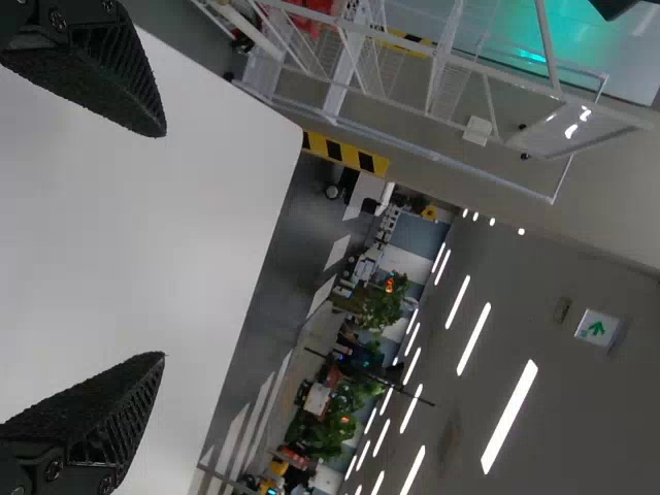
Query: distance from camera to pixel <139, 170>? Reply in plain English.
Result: 1.0 ft from the camera.
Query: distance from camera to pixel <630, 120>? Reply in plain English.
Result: 3.2 ft from the camera.
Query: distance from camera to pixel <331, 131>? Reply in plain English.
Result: 7.1 ft from the camera.
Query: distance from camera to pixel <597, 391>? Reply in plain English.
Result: 9.5 ft from the camera.
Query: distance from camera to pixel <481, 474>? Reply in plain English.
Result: 14.0 ft from the camera.
